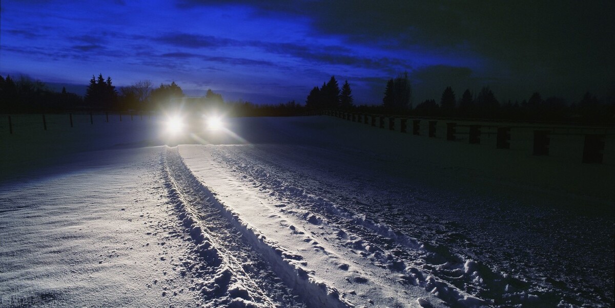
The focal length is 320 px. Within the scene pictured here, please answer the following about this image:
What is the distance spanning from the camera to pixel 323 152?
1134cm

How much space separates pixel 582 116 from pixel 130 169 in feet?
132

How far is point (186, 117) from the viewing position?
1881cm

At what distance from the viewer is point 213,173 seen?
7.32 metres

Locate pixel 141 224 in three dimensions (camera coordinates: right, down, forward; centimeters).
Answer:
(-223, 94, 430)

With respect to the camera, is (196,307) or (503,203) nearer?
(196,307)

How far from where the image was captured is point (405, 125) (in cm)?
2030

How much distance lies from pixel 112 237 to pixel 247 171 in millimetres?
3896

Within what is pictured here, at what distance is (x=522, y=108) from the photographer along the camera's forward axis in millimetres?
55906

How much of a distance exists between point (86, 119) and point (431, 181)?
4250 centimetres

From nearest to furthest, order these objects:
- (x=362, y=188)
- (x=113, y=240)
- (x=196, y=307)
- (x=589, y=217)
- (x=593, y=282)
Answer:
(x=196, y=307) < (x=593, y=282) < (x=113, y=240) < (x=589, y=217) < (x=362, y=188)

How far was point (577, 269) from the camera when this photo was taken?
3277mm

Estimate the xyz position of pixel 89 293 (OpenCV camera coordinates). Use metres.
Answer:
(-1.84, 1.18, 2.71)

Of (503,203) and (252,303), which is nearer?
(252,303)

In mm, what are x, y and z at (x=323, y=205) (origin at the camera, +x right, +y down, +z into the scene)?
(245, 815, 5027)

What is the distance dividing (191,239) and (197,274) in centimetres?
85

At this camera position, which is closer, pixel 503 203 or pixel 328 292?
pixel 328 292

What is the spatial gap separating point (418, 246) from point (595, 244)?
2.15 meters

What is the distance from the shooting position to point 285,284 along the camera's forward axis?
2.93m

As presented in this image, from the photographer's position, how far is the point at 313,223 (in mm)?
4309

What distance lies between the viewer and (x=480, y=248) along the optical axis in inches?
144

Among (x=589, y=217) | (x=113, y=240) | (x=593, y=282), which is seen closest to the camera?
(x=593, y=282)

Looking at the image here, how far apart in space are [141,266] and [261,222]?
152 cm
